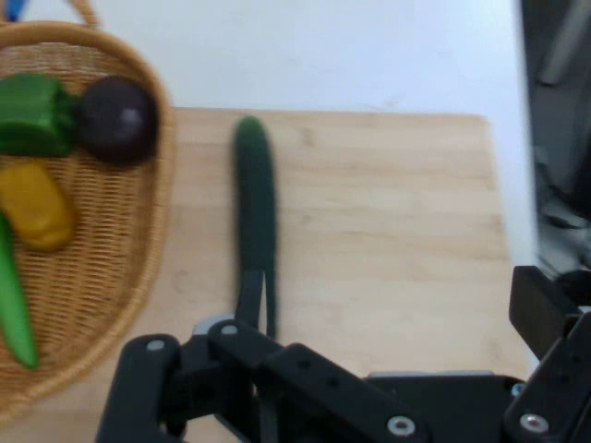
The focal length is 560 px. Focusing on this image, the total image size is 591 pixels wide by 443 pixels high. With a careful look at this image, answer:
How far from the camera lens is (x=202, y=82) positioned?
62.5 cm

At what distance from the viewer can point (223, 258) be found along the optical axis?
523 mm

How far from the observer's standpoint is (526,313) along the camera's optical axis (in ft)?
0.565

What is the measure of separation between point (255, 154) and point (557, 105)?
1.069m

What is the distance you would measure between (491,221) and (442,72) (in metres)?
0.195

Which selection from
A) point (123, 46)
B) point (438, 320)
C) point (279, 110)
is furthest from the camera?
point (279, 110)

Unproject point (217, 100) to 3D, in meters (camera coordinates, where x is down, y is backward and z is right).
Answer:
(-0.133, -0.615, -0.086)

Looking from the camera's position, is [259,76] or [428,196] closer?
[428,196]

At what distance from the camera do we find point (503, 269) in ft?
1.714

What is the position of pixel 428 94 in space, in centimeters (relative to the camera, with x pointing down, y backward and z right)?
(-14.1, -62.5, 14.7)

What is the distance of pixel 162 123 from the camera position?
0.496 m

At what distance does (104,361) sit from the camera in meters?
0.477

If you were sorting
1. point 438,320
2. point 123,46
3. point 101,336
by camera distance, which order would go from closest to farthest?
point 101,336, point 438,320, point 123,46

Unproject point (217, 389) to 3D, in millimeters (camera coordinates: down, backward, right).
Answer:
(40, -132, -19)

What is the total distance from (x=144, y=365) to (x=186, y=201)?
0.439 meters

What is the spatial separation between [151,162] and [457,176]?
0.305 metres

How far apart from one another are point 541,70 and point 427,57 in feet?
2.876

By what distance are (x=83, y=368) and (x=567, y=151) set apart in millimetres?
1189

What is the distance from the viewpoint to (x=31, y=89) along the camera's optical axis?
0.519 meters

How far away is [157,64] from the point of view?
2.080 feet

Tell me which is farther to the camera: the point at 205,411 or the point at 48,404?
the point at 48,404

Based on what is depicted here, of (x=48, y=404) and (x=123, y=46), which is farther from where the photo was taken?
(x=123, y=46)

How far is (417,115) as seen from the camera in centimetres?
59.9
